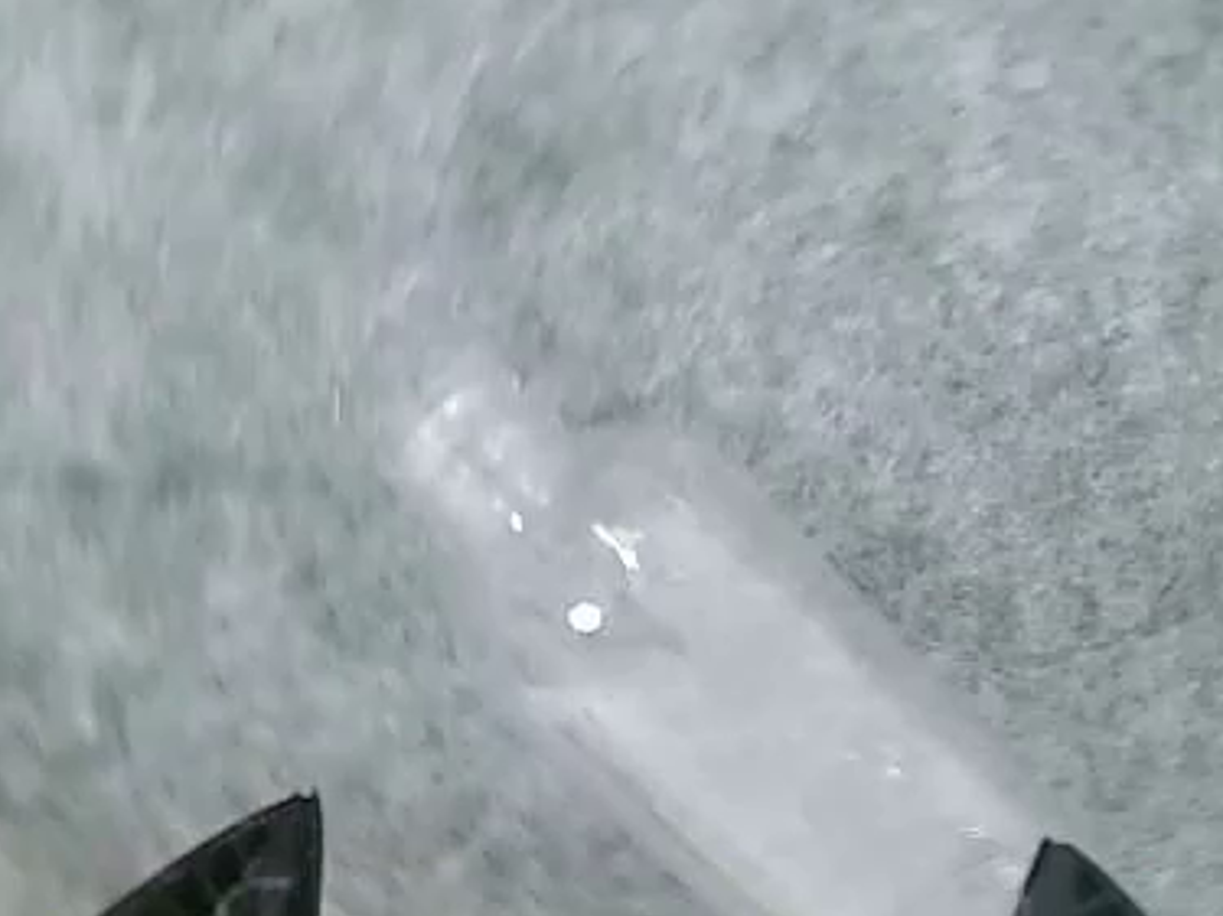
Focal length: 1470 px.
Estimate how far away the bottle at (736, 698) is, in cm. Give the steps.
True span ≈ 4.7 cm
Edges: (621, 814), (847, 588)
Span in pixels = sqrt((847 - 621)^2 + (814 - 588)^2) = 320 px
Depth = focal length * true span / span in pixels = 1470 * 4.7 / 320 = 21.6 cm
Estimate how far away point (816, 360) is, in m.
0.20
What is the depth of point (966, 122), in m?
0.19
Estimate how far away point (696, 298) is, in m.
0.19
